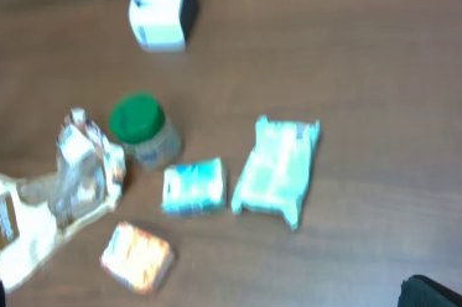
Q: What's the straight-line gap from fingertip to the small teal packet seen at (193, 187)?
A: About 36.6 cm.
Q: 20 cm forward along the gripper axis — would that still leave it short of the green-lidded jar? Return a boolean.
A: True
Q: To grab the green-lidded jar, do I steer left or right?
A: Left.
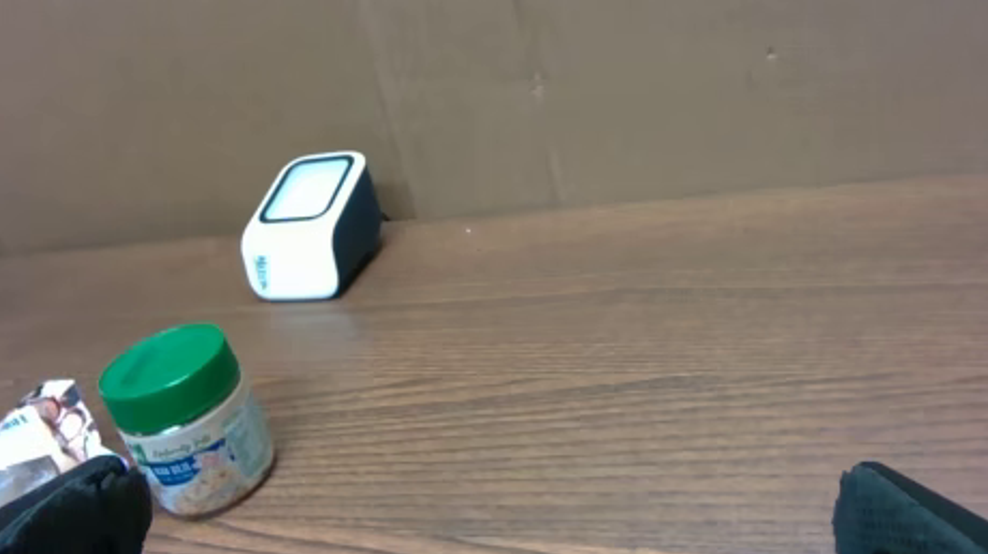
Q: What's the straight-line gap from fingertip to the green-lidded jar?
A: About 30.4 cm.
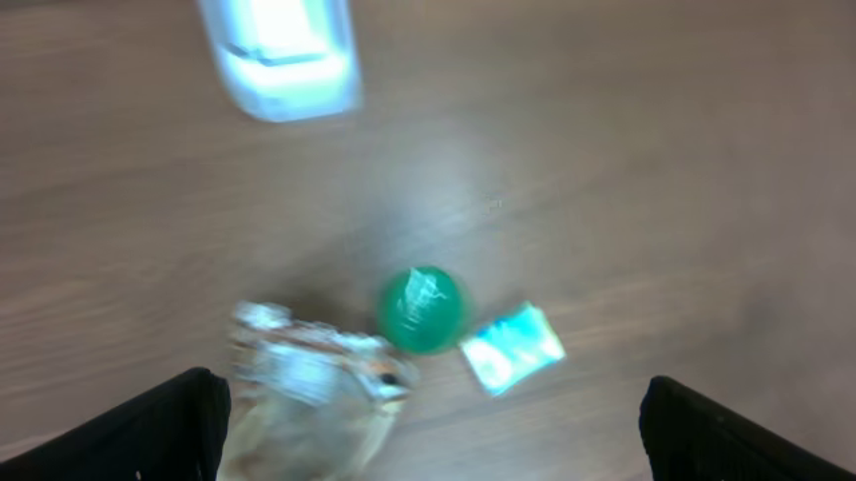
Q: What's the straight-line gap from fingertip to the green-lidded jar?
A: About 22.5 cm.
